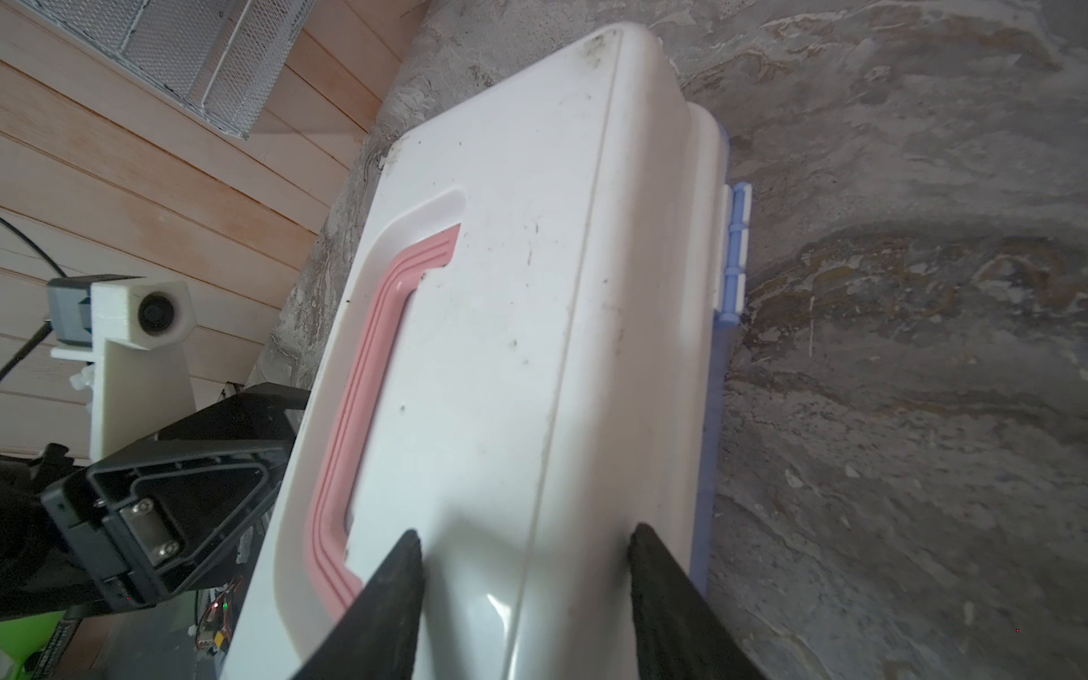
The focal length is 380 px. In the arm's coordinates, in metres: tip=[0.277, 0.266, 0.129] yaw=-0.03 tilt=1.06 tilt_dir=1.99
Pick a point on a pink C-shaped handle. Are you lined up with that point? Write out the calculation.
Pink C-shaped handle: at (338, 584)
Spot straight below the gripper: (513, 550)
Offset right in the image ≈ -0.068 m
Offset up in the image ≈ -0.010 m
Image right, in the arm's axes = (cos(yaw), sin(yaw)) = (cos(-0.03), sin(-0.03)) = (1.000, -0.030)
Image up, in the arm's axes = (-sin(yaw), cos(yaw)) = (0.030, 1.000)
Move = offset right × image right + offset up × image up = -0.068 × (1.000, -0.030) + (-0.010) × (0.030, 1.000) = (-0.068, -0.008) m
Target = tip + move = (0.277, 0.266) + (-0.068, -0.008) = (0.209, 0.258) m
Length of the move = √((-0.068)² + (-0.008)²) = 0.068 m
Lined up (within 0.02 m)? 0.068 ≥ 0.02, so no
